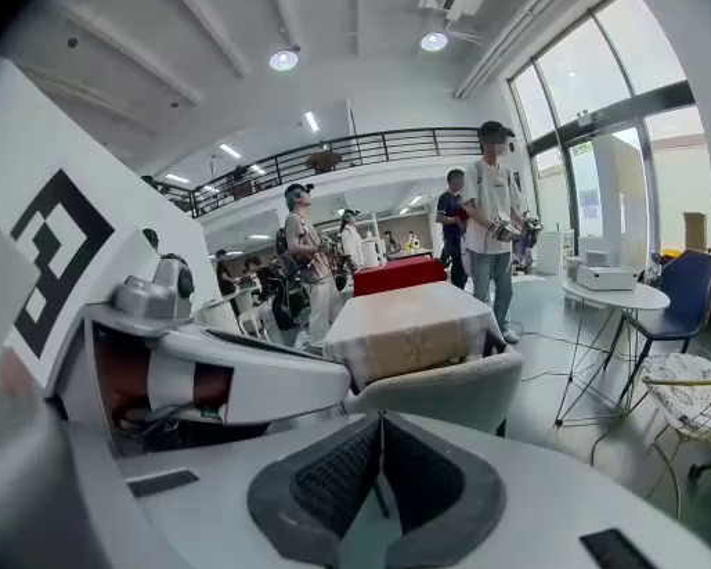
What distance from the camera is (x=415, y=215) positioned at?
5323 mm

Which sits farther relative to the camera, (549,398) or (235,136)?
(235,136)

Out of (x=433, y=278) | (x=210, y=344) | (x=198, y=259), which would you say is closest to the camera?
(x=210, y=344)

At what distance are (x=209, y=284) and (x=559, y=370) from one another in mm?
4401

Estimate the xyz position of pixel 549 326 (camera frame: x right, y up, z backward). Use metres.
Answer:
(1.839, -0.355, -1.466)

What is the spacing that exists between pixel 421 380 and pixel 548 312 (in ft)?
8.194

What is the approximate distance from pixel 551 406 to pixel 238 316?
380.0 centimetres

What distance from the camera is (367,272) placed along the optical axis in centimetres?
172.0

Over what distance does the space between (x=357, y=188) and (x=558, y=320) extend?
439.6 centimetres

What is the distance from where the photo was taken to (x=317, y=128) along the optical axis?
4528 mm

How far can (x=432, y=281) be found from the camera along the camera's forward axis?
62.72 inches

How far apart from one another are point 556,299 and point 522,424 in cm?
212.5

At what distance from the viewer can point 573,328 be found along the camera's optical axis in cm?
128.7

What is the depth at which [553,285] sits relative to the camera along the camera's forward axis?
230.9 centimetres

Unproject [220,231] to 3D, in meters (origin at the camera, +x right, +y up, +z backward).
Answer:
(-3.564, 1.431, -5.118)

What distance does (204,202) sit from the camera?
503.4cm

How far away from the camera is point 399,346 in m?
0.686

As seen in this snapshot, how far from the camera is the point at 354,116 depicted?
435.1cm

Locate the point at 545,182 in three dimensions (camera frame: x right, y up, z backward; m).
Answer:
(3.759, 2.230, -3.066)

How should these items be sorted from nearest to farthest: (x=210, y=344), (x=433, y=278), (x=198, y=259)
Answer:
(x=210, y=344) → (x=433, y=278) → (x=198, y=259)

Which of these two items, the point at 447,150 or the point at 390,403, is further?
the point at 447,150

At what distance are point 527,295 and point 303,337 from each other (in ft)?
10.321

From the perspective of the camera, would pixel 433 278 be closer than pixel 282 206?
Yes
